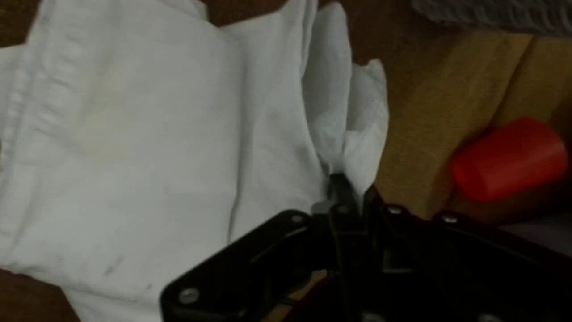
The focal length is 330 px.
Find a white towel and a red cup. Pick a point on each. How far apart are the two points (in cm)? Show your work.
White towel: at (185, 123), depth: about 19.5 cm
Red cup: at (513, 160), depth: about 33.1 cm
Offset across the image: about 28.9 cm
Depth offset = 33.1 - 19.5 = 13.6 cm
Total distance = sqrt(offset across the image^2 + depth offset^2) = sqrt(28.9^2 + 13.6^2) = 31.9 cm
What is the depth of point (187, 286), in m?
0.087
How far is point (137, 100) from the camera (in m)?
0.183
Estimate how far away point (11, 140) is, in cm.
17.4
